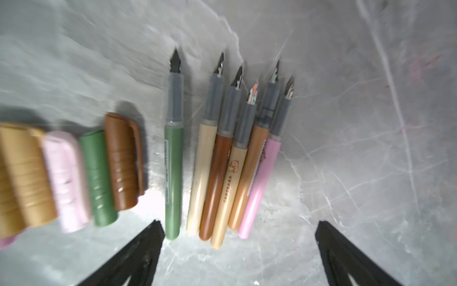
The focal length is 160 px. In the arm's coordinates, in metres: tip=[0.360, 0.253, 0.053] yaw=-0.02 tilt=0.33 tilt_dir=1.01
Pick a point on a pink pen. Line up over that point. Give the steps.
Pink pen: at (259, 183)
Where the gripper would land: (230, 204)
Gap right in the picture ≈ 0.022 m
Gap up in the picture ≈ 0.013 m
Picture right, in the arm's axes = (cos(yaw), sin(yaw)) = (cos(-0.02), sin(-0.02)) = (1.000, -0.020)
Picture up, in the arm's axes = (-sin(yaw), cos(yaw)) = (0.020, 1.000)
Move = gap right × picture right + gap up × picture up = 0.022 × (1.000, -0.020) + 0.013 × (0.020, 1.000) = (0.022, 0.013) m
Goal = tip + move = (0.360, 0.253) + (0.022, 0.013) = (0.382, 0.266) m
Length of the move = √(0.022² + 0.013²) = 0.026 m
Lined up before moving (within 0.02 m)? 0.026 ≥ 0.02, so no
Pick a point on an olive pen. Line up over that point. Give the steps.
Olive pen: at (174, 173)
Where the gripper would land: (230, 204)
Gap right in the picture ≈ -0.039 m
Gap up in the picture ≈ 0.025 m
Picture right, in the arm's axes = (cos(yaw), sin(yaw)) = (cos(-0.02), sin(-0.02)) = (1.000, -0.020)
Picture up, in the arm's axes = (-sin(yaw), cos(yaw)) = (0.020, 1.000)
Move = gap right × picture right + gap up × picture up = -0.039 × (1.000, -0.020) + 0.025 × (0.020, 1.000) = (-0.038, 0.026) m
Goal = tip + move = (0.360, 0.253) + (-0.038, 0.026) = (0.322, 0.279) m
Length of the move = √((-0.038)² + 0.026²) = 0.046 m
Lined up before moving (within 0.02 m)? 0.046 ≥ 0.02, so no
